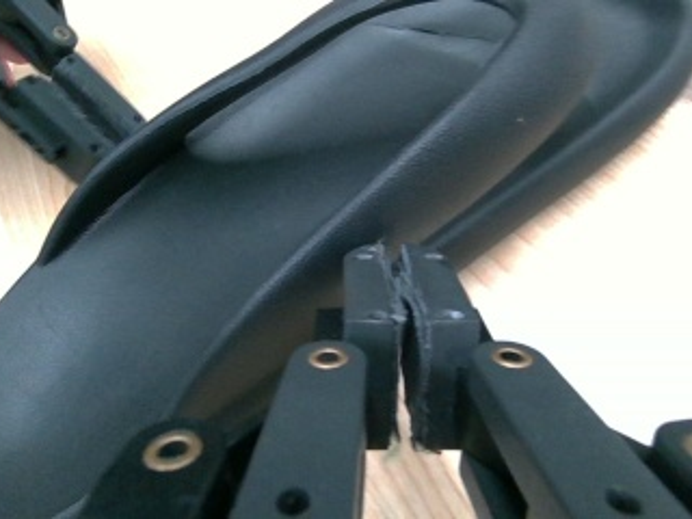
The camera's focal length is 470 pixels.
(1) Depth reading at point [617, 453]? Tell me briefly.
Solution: Estimated at 5.2 cm.
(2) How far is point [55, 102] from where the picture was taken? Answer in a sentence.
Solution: That's 16.7 cm.
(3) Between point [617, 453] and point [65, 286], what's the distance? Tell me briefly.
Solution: Just about 15.0 cm.
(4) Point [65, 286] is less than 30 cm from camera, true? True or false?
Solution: true
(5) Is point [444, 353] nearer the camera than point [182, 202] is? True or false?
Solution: true
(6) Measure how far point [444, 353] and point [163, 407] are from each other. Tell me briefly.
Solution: 6.7 cm or so.
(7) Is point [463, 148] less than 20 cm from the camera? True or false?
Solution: true
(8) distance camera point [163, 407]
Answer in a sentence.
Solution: The camera is 10.6 cm from point [163, 407].
